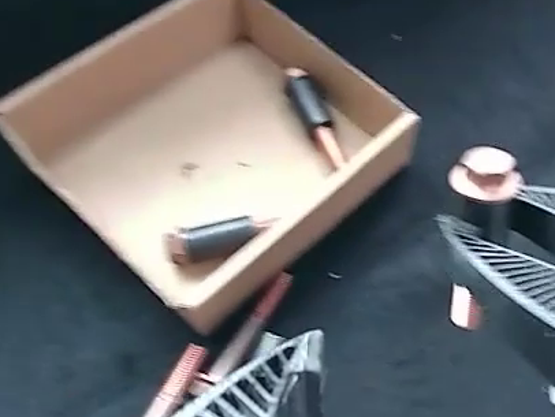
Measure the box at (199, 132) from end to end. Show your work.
Actual size: about 15.3 cm
Endpoints: (92, 227), (312, 34)
Size in the image = sqrt((312 - 92)^2 + (227 - 34)^2) = 293 px
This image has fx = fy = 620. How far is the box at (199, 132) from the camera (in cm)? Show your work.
Depth = focal length * actual size / size in the image = 620 * 15.3 / 293 = 32.4 cm
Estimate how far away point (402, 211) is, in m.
0.343
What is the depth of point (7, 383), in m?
0.279
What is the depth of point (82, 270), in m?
0.309
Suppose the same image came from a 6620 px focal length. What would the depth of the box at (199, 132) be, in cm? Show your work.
Depth = focal length * actual size / size in the image = 6620 * 15.3 / 293 = 345.7 cm
